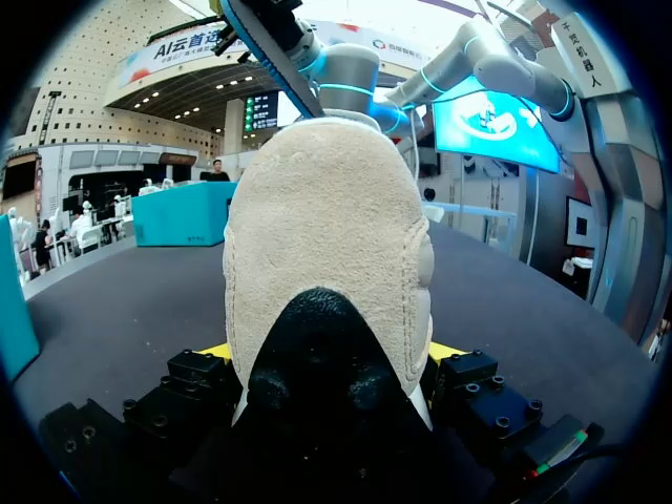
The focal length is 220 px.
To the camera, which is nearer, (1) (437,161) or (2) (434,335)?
(2) (434,335)

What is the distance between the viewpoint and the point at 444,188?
4688 mm

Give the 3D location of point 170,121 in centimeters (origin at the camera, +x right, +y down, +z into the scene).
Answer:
(-547.3, -456.6, 487.5)

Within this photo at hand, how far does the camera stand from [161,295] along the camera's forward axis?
0.205 metres

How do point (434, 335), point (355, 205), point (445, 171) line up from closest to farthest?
point (355, 205), point (434, 335), point (445, 171)

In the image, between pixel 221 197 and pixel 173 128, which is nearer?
pixel 221 197

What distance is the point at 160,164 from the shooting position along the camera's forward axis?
467.6cm

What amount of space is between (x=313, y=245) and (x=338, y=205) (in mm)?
14

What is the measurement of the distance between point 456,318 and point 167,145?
8215mm

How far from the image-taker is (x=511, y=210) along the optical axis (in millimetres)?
2490

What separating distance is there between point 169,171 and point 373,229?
7467 millimetres

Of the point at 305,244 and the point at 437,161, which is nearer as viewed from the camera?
the point at 305,244

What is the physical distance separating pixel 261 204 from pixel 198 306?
0.600ft

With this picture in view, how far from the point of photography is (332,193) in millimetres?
63

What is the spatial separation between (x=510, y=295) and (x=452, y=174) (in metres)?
5.174

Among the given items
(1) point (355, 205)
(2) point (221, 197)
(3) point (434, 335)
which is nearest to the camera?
(1) point (355, 205)

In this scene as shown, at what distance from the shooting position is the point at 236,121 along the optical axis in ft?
18.992

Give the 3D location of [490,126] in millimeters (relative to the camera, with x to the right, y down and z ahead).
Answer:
(1083, -902, 1044)

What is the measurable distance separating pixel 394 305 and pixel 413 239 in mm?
21

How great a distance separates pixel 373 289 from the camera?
0.206ft

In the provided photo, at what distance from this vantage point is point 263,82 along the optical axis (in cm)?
484.2

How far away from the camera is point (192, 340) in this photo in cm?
14.0

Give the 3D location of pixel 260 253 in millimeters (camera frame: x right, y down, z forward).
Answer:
(-22, -1, 66)
